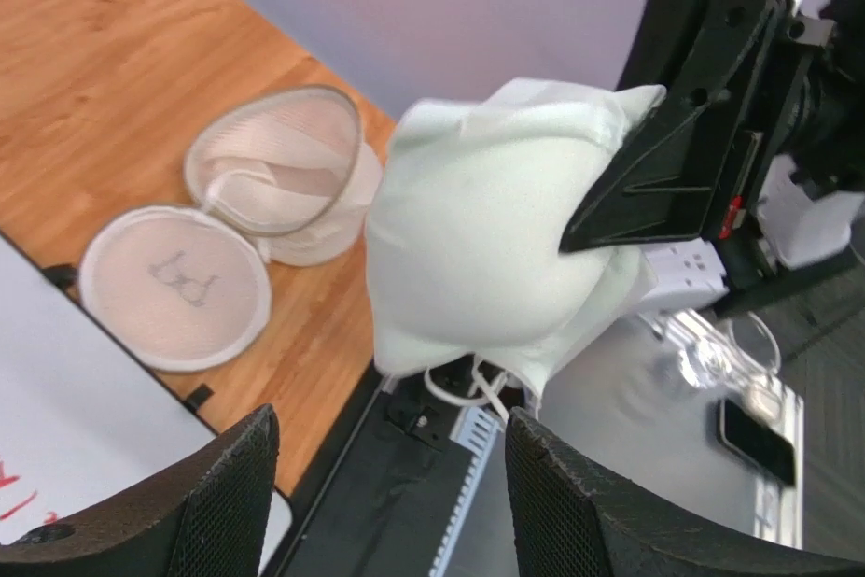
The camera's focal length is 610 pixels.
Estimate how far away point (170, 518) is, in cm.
7.9
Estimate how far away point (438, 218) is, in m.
0.245
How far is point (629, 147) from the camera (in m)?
0.244
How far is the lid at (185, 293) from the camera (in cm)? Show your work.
Physical size ≈ 16.1 cm
Opposite edges: (111, 222), (244, 350)
Size in the image = √((244 − 111)² + (350 − 222)²) = 185 px
Distance from the camera = focal length × physical size / size in the image = 610 × 16.1 / 185 = 53.1 cm
